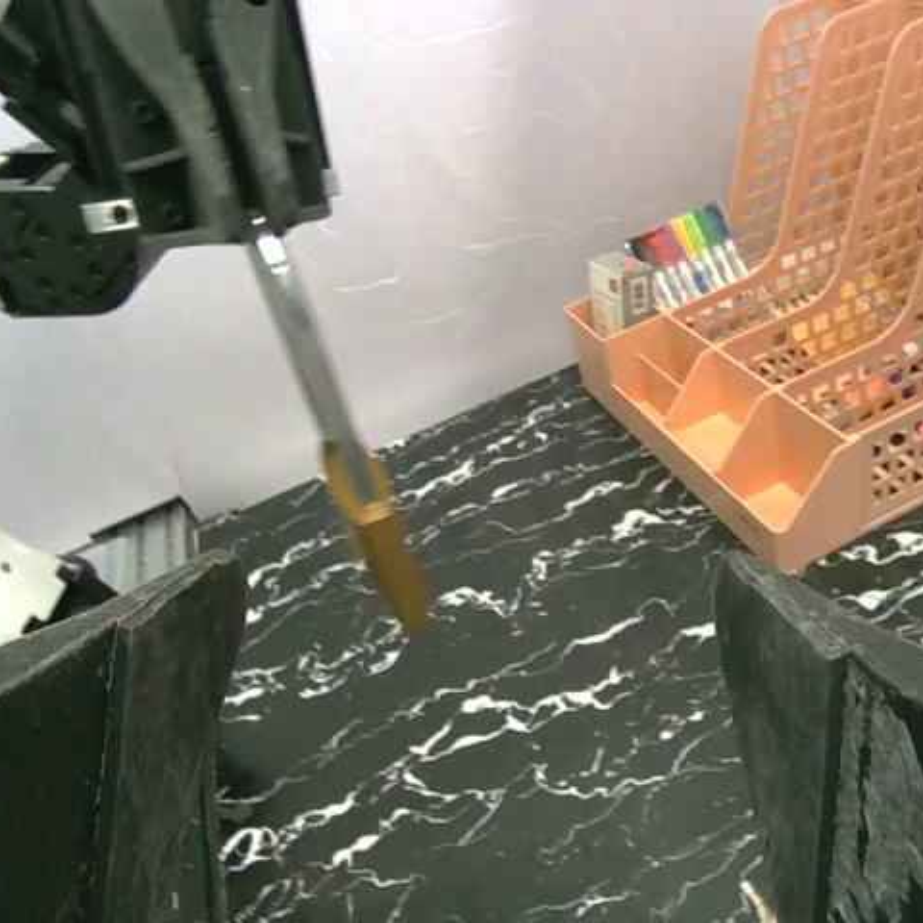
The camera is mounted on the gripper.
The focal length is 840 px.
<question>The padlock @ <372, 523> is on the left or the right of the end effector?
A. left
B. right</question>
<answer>A.</answer>
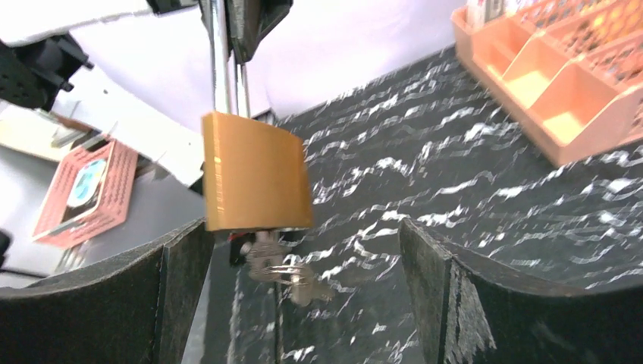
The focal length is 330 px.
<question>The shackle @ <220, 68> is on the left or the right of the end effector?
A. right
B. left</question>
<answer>B.</answer>
